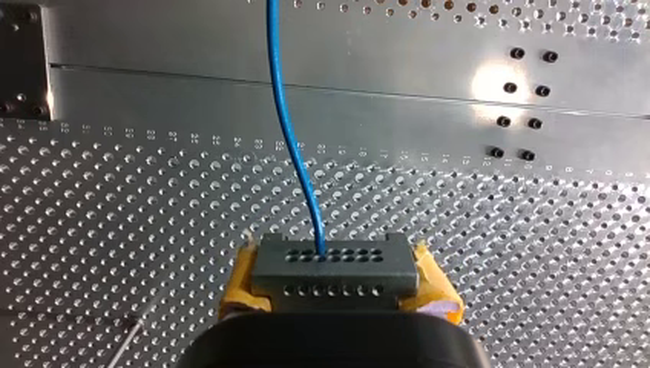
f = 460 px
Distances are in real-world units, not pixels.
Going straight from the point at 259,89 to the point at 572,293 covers 15.1in.
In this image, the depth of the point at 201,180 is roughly 17.6in.
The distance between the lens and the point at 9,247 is 18.4in.
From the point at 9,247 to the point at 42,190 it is 2.9in.
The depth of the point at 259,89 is 16.6in.
